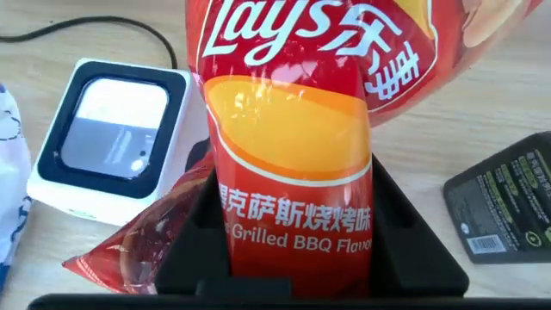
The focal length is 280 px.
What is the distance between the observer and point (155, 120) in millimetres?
189

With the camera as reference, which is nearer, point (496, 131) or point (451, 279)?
point (451, 279)

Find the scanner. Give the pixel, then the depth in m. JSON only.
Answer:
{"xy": [112, 138], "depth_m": 0.186}

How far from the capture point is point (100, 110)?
0.636ft

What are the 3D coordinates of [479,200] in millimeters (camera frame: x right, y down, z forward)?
(134, 30, 185)

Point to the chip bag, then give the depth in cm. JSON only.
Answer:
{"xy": [293, 129], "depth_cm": 6.5}

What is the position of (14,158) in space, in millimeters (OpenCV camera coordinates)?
(-218, 3, 227)

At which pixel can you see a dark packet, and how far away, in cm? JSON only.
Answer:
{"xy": [508, 207], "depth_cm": 16.3}

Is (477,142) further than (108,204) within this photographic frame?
Yes

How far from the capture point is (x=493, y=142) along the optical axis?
0.819ft

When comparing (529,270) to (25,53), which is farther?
(25,53)

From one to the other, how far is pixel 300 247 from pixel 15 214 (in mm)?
265

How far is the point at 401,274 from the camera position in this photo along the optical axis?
0.214 ft

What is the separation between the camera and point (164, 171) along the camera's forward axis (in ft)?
0.59

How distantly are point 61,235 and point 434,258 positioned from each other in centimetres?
26.6

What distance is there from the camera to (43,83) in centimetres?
28.3

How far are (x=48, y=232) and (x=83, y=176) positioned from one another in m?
0.09

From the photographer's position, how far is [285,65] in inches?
2.57

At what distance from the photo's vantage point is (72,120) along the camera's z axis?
0.629 feet

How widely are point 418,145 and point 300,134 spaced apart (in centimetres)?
22.1
